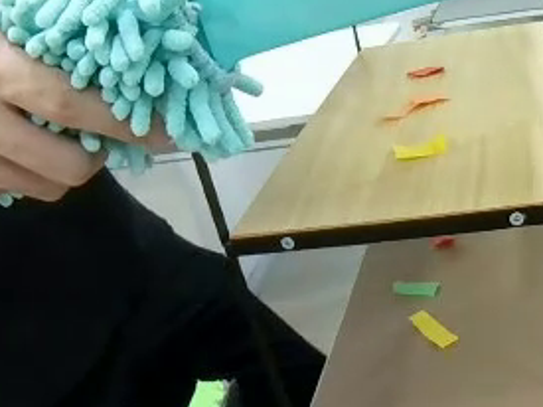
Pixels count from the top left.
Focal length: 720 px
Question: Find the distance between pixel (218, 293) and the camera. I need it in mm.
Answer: 777

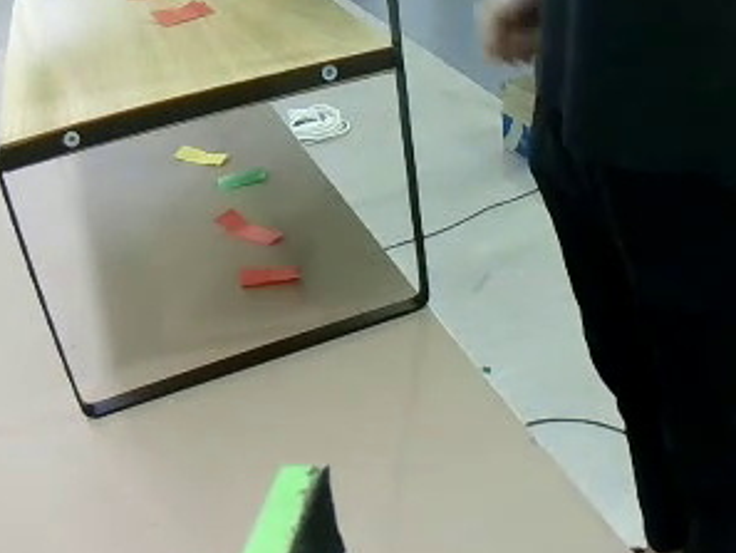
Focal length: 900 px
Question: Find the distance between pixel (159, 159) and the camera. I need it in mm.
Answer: 749

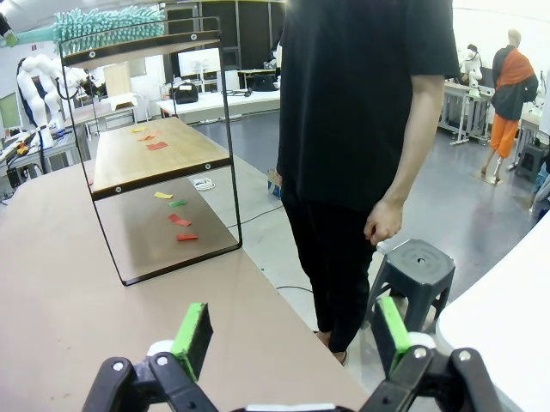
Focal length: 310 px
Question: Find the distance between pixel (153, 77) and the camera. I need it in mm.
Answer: 5129

